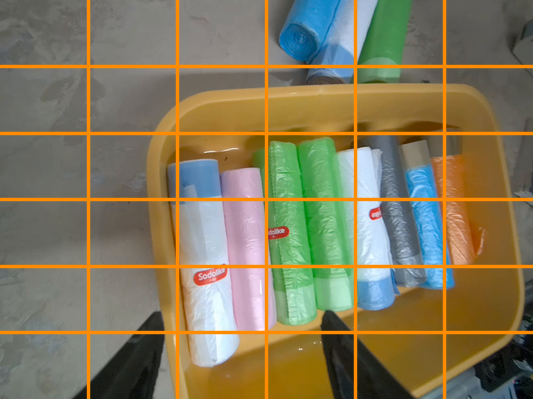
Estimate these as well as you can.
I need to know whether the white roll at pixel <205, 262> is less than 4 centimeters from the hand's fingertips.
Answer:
nope
